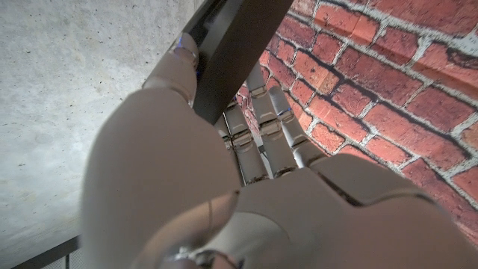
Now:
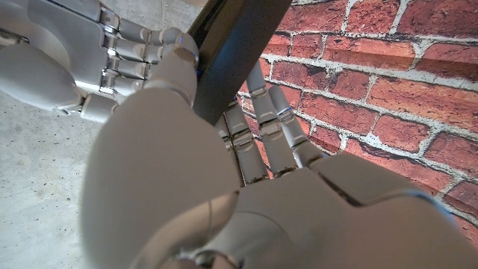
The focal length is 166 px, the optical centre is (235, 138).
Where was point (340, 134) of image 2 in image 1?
[422, 37]
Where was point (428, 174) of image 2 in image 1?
out of view
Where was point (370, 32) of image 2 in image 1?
out of view
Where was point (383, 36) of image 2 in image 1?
out of view
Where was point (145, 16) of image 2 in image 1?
out of view
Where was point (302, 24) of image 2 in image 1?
out of view
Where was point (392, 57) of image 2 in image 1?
out of view
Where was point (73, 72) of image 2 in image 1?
out of view
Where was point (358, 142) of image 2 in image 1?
[445, 48]
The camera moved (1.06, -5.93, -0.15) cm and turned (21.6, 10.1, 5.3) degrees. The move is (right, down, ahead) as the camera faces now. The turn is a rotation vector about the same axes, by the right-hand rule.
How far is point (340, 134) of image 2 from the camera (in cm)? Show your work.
Same point in image 1: (422, 37)
Lens distortion: small, but non-square pixels can throw off triangulation
Depth ≈ 44.6 cm
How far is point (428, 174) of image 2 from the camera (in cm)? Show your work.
Same point in image 1: out of view, so can't triangulate
Depth ≈ 34.7 cm
